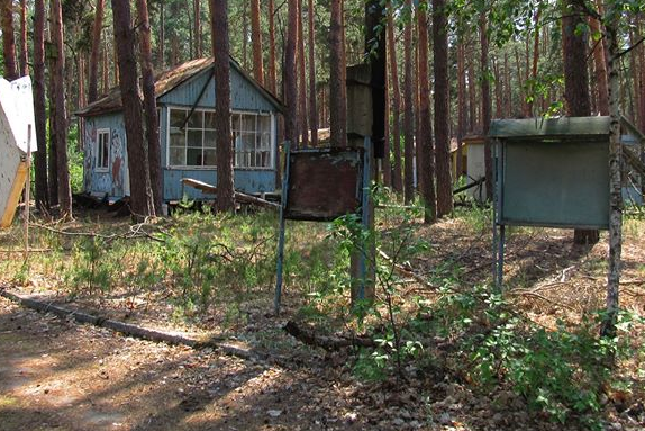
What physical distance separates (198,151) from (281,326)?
14284 mm

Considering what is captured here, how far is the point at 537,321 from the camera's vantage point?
636cm

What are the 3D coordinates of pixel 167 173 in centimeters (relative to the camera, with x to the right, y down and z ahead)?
(-436, -121, 1933)

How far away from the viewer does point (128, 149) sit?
13337 mm

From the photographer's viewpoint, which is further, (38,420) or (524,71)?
(524,71)

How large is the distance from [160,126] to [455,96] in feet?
81.1

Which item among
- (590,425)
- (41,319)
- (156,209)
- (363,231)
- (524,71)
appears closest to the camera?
(590,425)

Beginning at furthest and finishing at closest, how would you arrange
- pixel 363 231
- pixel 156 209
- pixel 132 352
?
pixel 156 209 → pixel 132 352 → pixel 363 231

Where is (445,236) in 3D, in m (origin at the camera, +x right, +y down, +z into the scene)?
(2.28, 0.39, 12.13)

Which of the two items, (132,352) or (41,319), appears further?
(41,319)

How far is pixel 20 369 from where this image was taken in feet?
18.6

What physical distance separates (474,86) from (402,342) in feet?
131

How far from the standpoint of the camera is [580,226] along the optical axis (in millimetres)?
5838

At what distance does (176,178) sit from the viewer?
19.5 metres

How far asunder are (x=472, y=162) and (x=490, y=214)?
972 inches

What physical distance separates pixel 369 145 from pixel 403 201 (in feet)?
39.3

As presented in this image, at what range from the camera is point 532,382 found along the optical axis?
4.25m

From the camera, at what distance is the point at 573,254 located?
10028 millimetres

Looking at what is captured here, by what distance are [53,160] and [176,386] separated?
734 inches

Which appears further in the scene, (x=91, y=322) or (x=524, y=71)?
(x=524, y=71)

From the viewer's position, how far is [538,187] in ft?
20.2

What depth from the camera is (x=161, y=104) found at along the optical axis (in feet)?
62.2

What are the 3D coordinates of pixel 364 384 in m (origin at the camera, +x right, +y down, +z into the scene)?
(0.32, 1.23, 4.94)
